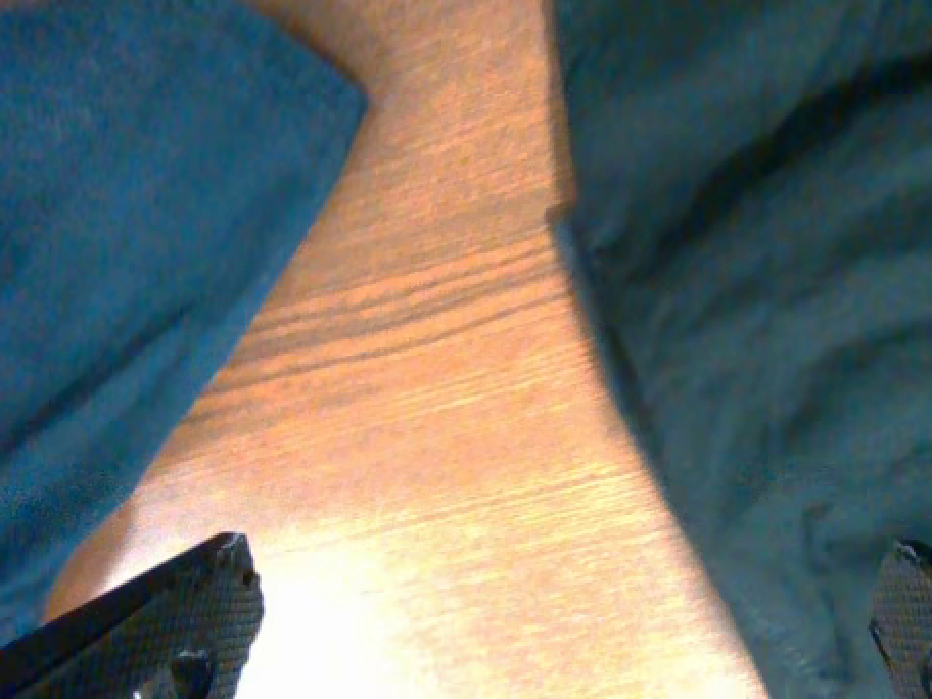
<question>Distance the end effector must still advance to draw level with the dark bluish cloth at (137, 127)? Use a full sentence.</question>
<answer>The fingertips would draw level with the dark bluish cloth at (137, 127) after a forward move of 18.9cm.</answer>
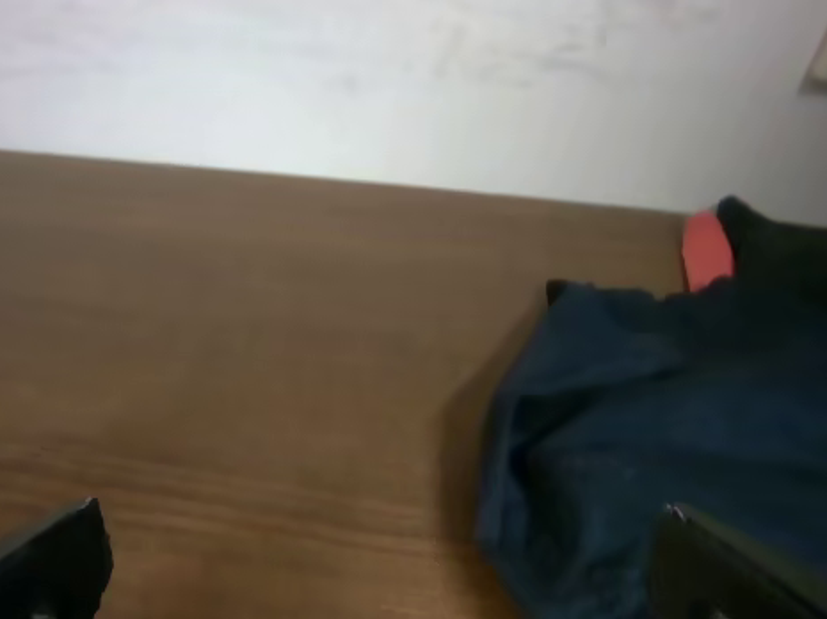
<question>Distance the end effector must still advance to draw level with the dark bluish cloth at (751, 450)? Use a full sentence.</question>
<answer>The fingertips would draw level with the dark bluish cloth at (751, 450) after a forward move of 16.8cm.</answer>
